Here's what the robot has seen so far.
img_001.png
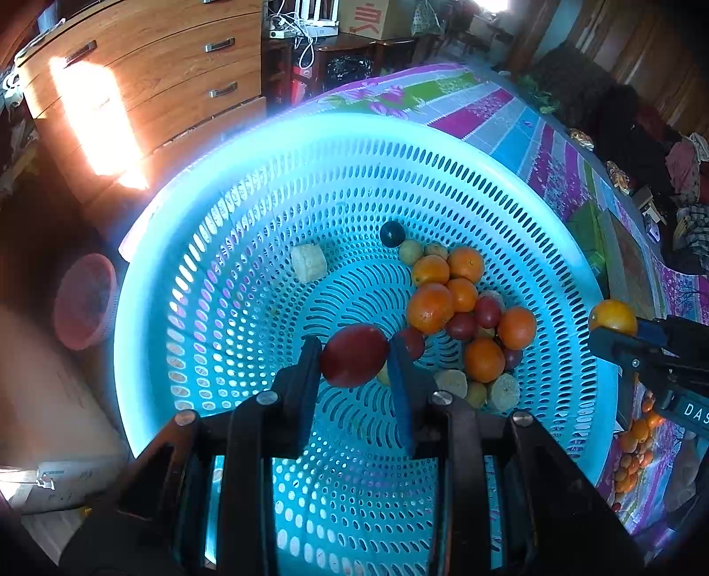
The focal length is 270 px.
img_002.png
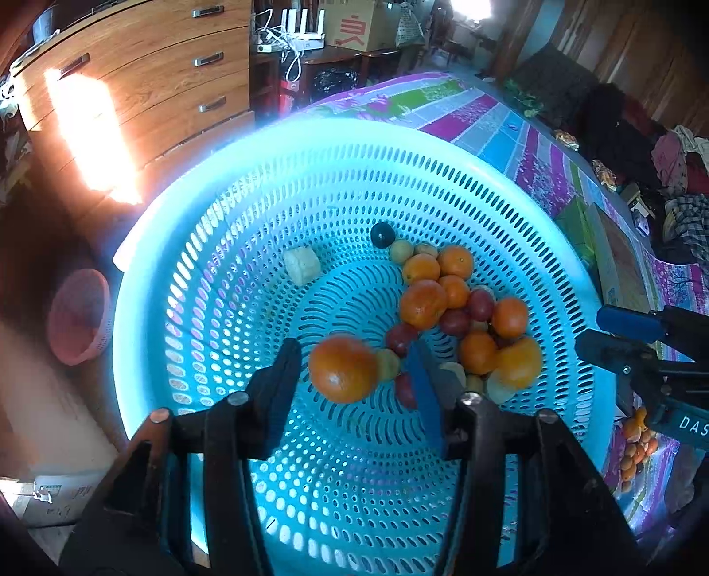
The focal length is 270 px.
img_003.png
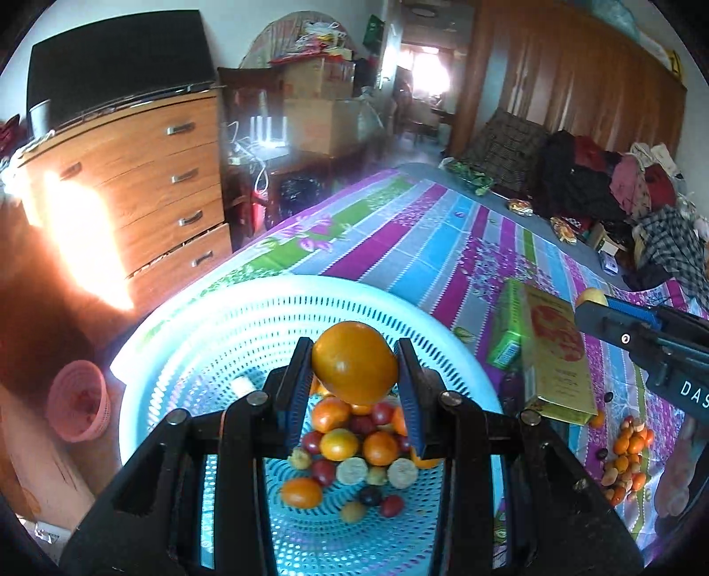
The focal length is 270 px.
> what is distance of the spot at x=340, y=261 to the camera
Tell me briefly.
523 millimetres.
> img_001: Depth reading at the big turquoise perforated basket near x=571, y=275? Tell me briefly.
I'd say 194 millimetres.
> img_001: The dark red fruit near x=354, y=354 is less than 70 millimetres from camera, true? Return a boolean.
False
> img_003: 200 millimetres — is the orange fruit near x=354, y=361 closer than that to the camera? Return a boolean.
True
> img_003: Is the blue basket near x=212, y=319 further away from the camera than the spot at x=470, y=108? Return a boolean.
False
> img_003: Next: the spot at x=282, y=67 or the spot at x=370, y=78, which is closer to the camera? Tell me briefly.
The spot at x=282, y=67, it seems.
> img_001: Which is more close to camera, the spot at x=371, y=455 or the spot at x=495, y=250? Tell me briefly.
The spot at x=371, y=455 is nearer.
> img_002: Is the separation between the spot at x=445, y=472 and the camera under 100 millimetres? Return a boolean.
False
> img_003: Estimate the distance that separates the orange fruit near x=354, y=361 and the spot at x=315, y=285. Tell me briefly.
Roughly 241 millimetres.
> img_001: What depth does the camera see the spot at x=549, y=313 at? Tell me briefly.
Somewhere near 213 millimetres.
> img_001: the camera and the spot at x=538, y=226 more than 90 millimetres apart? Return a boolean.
True
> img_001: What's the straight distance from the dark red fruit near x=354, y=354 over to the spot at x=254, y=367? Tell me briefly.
My estimate is 103 millimetres.
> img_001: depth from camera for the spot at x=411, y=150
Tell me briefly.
227 millimetres from the camera.
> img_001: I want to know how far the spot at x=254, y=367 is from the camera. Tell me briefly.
Somewhere near 180 millimetres.
